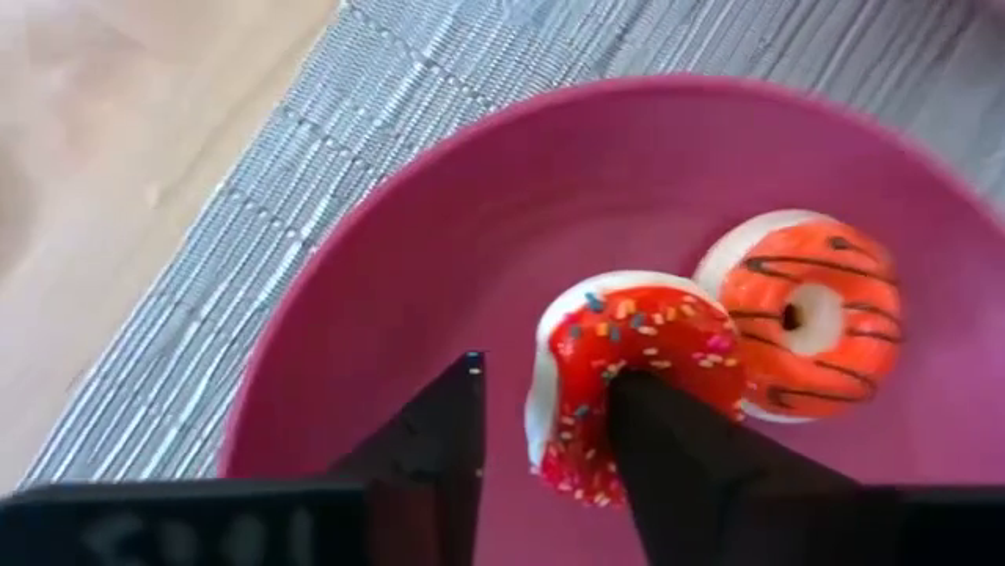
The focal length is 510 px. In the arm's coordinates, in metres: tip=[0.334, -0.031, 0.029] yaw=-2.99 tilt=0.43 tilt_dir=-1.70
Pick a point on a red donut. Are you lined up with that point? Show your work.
Red donut: at (668, 327)
Going straight down, the gripper lands at: (553, 376)
Gap right in the picture ~ 0.017 m
Gap up in the picture ~ 0.011 m
Picture right, in the arm's axes = (cos(yaw), sin(yaw)) = (cos(-2.99), sin(-2.99)) = (-0.989, -0.151)
Picture up, in the arm's axes = (-sin(yaw), cos(yaw)) = (0.151, -0.989)
Move = gap right * picture right + gap up * picture up = 0.017 * (-0.989, -0.151) + 0.011 * (0.151, -0.989) = (-0.015, -0.013) m
New position = tip + move = (0.334, -0.031) + (-0.015, -0.013) = (0.319, -0.044) m
Distance to move = sqrt((-0.015)**2 + (-0.013)**2) = 0.01985 m
Lined up (within 0.02 m)? 0.01985 < 0.02, so yes
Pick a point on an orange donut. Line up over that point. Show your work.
Orange donut: at (804, 315)
Going straight down, the gripper lands at: (553, 376)
Gap right in the picture ~ 0.058 m
Gap up in the picture ~ 0.013 m
Picture right, in the arm's axes = (cos(yaw), sin(yaw)) = (cos(-2.99), sin(-2.99)) = (-0.989, -0.151)
Picture up, in the arm's axes = (-sin(yaw), cos(yaw)) = (0.151, -0.989)
Move = gap right * picture right + gap up * picture up = 0.058 * (-0.989, -0.151) + 0.013 * (0.151, -0.989) = (-0.055, -0.022) m
New position = tip + move = (0.334, -0.031) + (-0.055, -0.022) = (0.279, -0.053) m
Distance to move = sqrt((-0.055)**2 + (-0.022)**2) = 0.059 m
Already lined up (within 0.02 m)? 0.059 >= 0.02, so no
